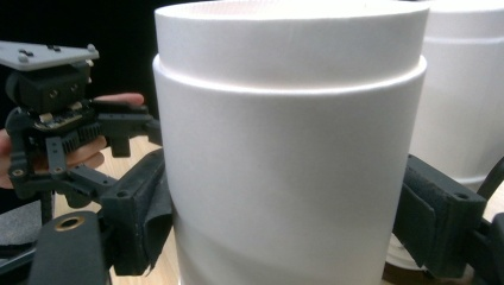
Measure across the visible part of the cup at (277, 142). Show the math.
Actual size ~ 5.6 cm
Edges: (163, 142), (409, 142)
Size in pixels = 409 - 163 = 246 px
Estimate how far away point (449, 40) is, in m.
0.13
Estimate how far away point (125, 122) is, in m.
0.25
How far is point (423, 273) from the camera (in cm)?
20.6
